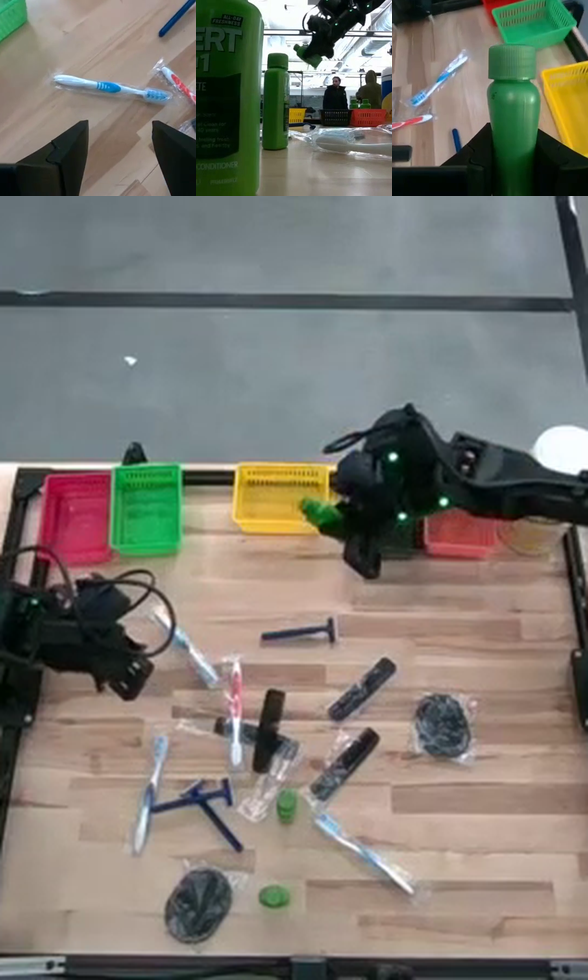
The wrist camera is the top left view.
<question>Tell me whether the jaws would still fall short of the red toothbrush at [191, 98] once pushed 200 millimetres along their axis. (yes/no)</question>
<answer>no</answer>
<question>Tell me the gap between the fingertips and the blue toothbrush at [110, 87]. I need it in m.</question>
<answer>0.137 metres</answer>
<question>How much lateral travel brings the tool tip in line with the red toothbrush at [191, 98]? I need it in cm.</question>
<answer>right by 11.7 centimetres</answer>
